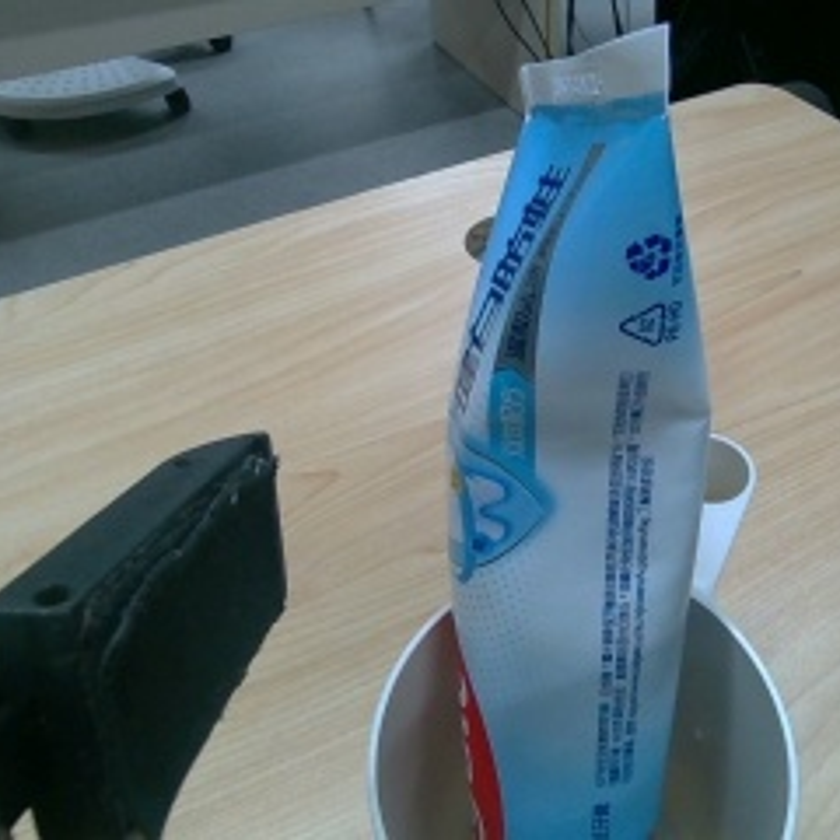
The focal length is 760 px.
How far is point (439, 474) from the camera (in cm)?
29.9
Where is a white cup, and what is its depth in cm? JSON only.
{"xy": [733, 757], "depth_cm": 15.9}
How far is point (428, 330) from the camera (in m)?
0.35
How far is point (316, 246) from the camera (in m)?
0.40
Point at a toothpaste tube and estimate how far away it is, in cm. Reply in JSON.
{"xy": [579, 407], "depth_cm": 11.4}
